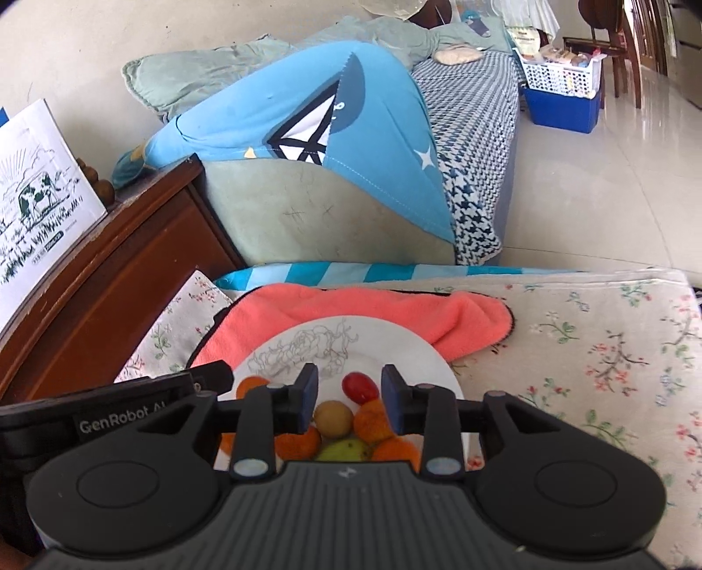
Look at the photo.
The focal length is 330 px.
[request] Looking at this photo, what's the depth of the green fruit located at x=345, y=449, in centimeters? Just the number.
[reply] 18.3
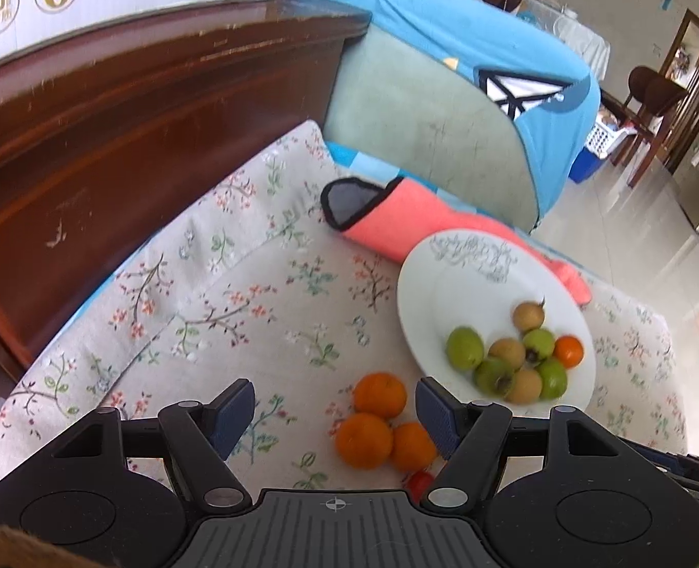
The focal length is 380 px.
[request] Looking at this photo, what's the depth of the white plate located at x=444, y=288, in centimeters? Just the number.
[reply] 31.9
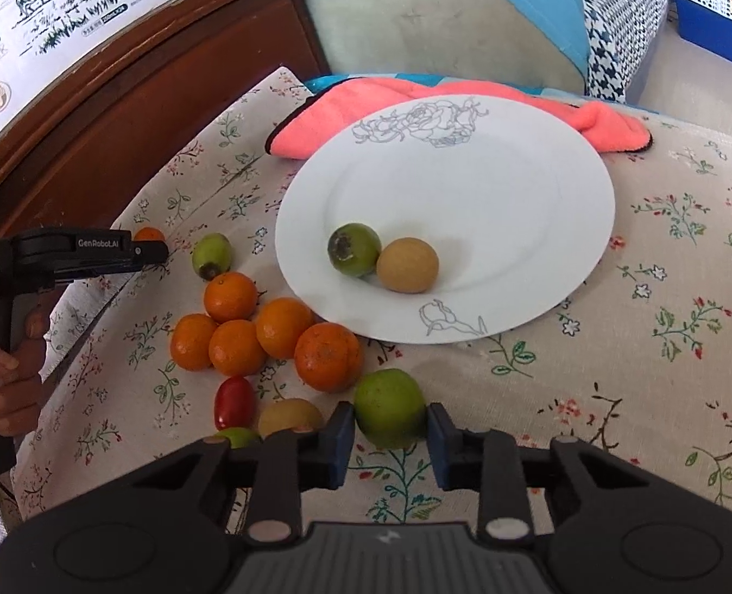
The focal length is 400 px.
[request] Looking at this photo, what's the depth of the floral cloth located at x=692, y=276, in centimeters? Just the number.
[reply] 16.6
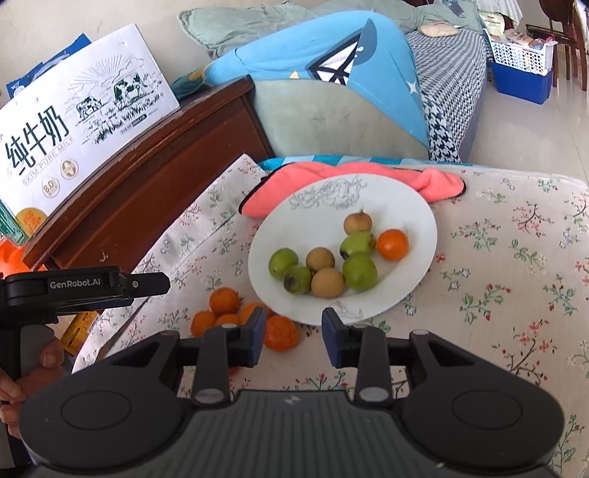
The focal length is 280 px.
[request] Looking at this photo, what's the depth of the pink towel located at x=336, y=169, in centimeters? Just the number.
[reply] 38.6
